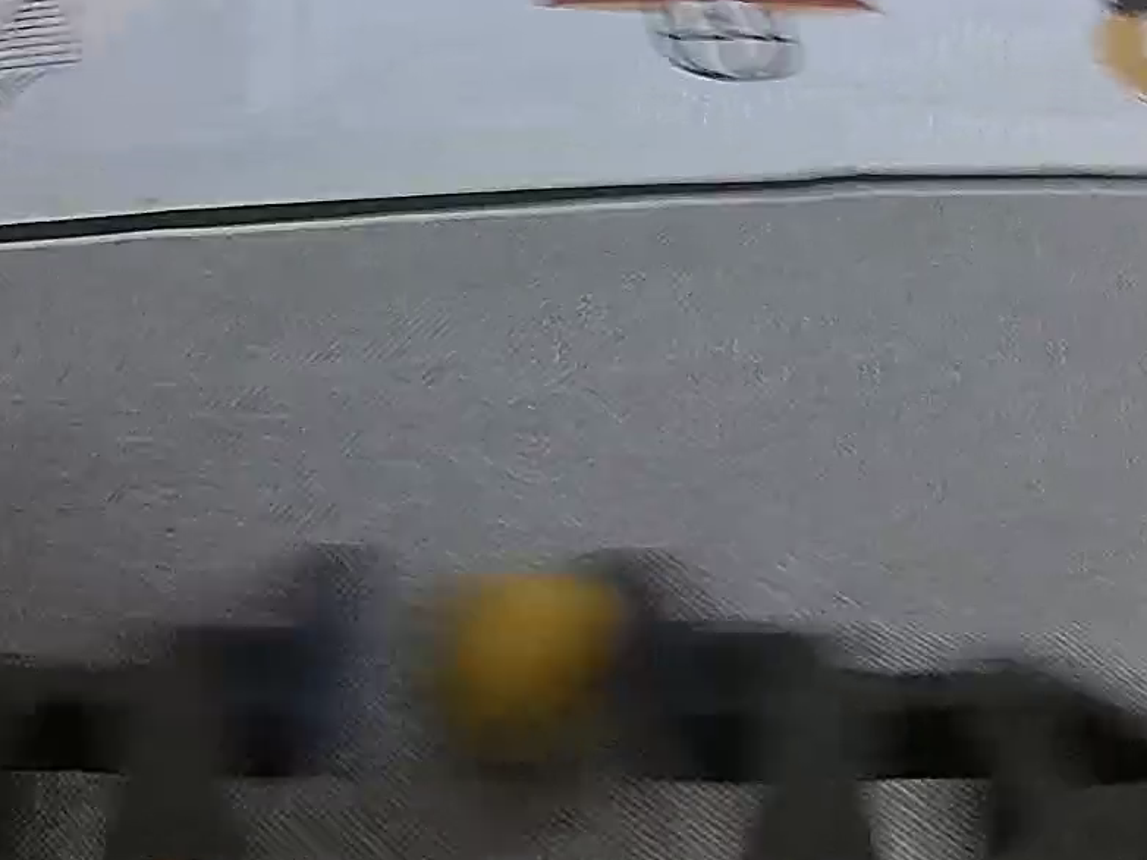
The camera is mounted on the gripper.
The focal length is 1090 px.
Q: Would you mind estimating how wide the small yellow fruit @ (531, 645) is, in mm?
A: I'd put it at 25 mm.
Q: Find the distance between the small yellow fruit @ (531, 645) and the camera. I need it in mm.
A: Looks like 159 mm.
